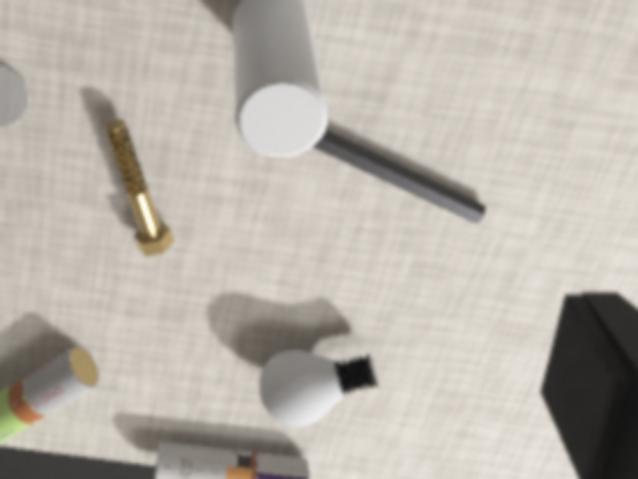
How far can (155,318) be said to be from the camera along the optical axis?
36.8 centimetres

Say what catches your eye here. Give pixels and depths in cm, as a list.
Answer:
- cylinder [277, 74]: 24.0 cm
- bolt [139, 192]: 32.0 cm

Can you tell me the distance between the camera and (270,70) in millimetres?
243

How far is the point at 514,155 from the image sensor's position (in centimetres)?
33.5

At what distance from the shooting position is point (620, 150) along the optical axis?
33.8 cm

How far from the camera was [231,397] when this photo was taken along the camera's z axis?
39.8 centimetres

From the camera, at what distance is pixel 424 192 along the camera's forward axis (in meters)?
0.332
